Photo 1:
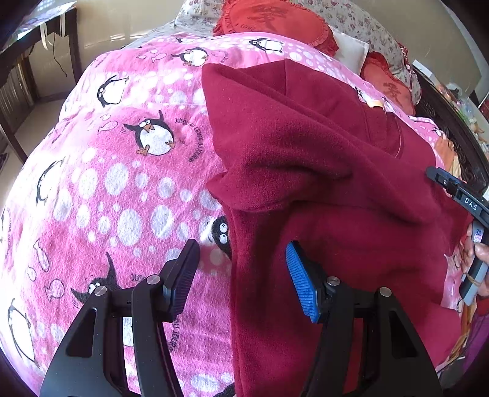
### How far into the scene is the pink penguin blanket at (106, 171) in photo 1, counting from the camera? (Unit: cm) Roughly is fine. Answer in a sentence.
The camera's distance to the pink penguin blanket at (106, 171) in photo 1 comes out to 11 cm.

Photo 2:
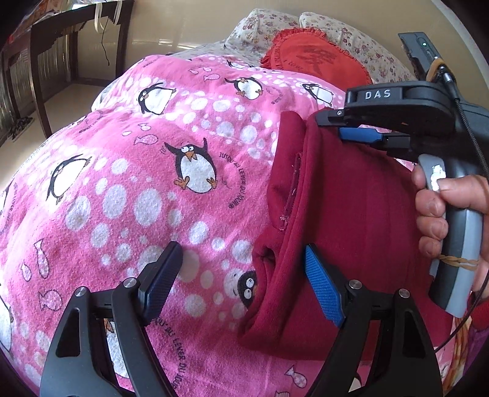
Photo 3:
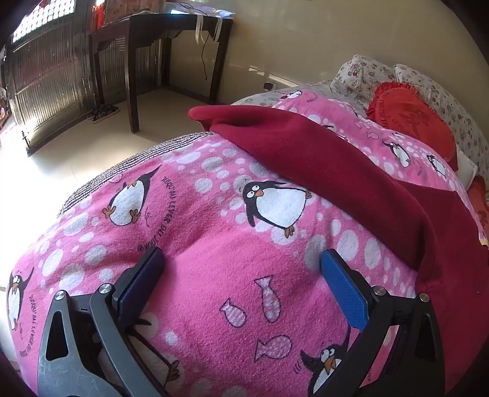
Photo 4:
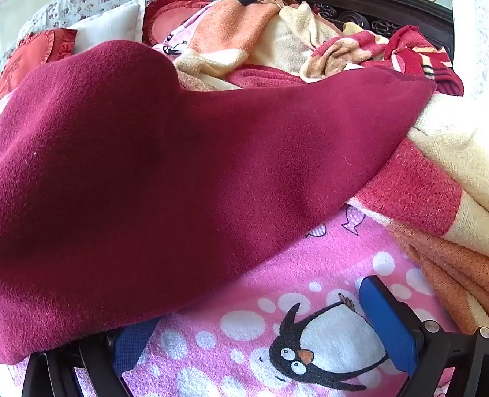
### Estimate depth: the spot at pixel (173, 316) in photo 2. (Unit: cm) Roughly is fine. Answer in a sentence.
The distance between the lens and the spot at pixel (173, 316) in photo 2 is 9 cm.

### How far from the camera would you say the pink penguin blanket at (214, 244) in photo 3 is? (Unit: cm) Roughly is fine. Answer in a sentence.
From where the picture was taken, the pink penguin blanket at (214, 244) in photo 3 is about 10 cm away.

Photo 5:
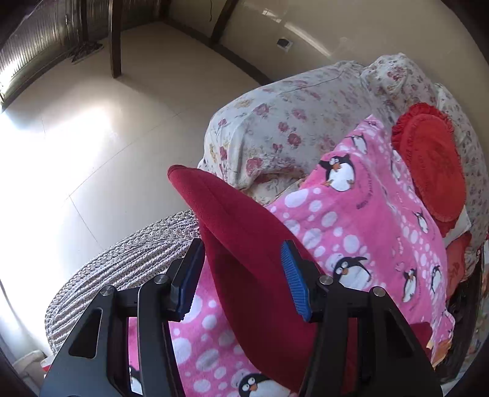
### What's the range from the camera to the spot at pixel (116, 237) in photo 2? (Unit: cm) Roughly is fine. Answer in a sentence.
The photo places the spot at pixel (116, 237) in photo 2 at a depth of 10 cm.

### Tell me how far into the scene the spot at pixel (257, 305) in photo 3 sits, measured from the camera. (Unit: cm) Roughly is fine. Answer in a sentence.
The spot at pixel (257, 305) in photo 3 lies at roughly 8 cm from the camera.

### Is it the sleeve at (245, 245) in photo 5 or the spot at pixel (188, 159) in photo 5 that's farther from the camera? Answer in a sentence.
For the sleeve at (245, 245) in photo 5 versus the spot at pixel (188, 159) in photo 5, the deeper object is the spot at pixel (188, 159) in photo 5.

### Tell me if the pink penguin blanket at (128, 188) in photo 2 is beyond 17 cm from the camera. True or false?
false

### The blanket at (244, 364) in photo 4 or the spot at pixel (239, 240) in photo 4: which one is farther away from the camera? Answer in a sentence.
Comparing the spot at pixel (239, 240) in photo 4 and the blanket at (244, 364) in photo 4, the more distant object is the spot at pixel (239, 240) in photo 4.

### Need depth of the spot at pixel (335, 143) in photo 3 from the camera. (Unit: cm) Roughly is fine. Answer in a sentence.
The distance from the camera to the spot at pixel (335, 143) in photo 3 is 13 cm.

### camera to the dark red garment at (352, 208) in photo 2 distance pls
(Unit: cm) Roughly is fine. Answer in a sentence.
The z-distance from the camera to the dark red garment at (352, 208) in photo 2 is 14 cm.

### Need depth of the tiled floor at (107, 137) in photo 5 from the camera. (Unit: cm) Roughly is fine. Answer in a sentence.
Measured from the camera, the tiled floor at (107, 137) in photo 5 is 62 cm away.

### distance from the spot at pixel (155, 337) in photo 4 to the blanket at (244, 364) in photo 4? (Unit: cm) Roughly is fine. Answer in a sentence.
The spot at pixel (155, 337) in photo 4 and the blanket at (244, 364) in photo 4 sit about 4 cm from each other.

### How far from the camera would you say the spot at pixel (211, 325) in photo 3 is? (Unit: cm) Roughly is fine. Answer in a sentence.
The spot at pixel (211, 325) in photo 3 lies at roughly 7 cm from the camera.

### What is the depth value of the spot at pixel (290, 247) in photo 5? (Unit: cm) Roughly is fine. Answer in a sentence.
Along the camera's viewing axis, the spot at pixel (290, 247) in photo 5 is 10 cm out.

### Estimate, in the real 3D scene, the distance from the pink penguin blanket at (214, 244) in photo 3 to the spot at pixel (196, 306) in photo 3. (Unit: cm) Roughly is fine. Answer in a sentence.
The distance of the pink penguin blanket at (214, 244) in photo 3 from the spot at pixel (196, 306) in photo 3 is about 4 cm.

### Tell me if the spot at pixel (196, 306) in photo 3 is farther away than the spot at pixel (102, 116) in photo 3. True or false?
false

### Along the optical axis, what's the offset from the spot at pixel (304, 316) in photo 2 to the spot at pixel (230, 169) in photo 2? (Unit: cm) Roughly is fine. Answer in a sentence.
From the camera, the spot at pixel (230, 169) in photo 2 is more distant than the spot at pixel (304, 316) in photo 2 by 6 cm.

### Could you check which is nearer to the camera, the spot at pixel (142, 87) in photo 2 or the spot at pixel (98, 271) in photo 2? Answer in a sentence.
When the spot at pixel (142, 87) in photo 2 and the spot at pixel (98, 271) in photo 2 are compared by distance to the camera, the closer is the spot at pixel (98, 271) in photo 2.

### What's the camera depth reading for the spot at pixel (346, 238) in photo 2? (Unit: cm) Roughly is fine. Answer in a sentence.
The range from the camera to the spot at pixel (346, 238) in photo 2 is 12 cm.

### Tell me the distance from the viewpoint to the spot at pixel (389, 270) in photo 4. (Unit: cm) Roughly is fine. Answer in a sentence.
Along the camera's viewing axis, the spot at pixel (389, 270) in photo 4 is 10 cm out.

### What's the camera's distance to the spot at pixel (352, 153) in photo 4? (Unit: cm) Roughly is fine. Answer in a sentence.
The photo places the spot at pixel (352, 153) in photo 4 at a depth of 11 cm.

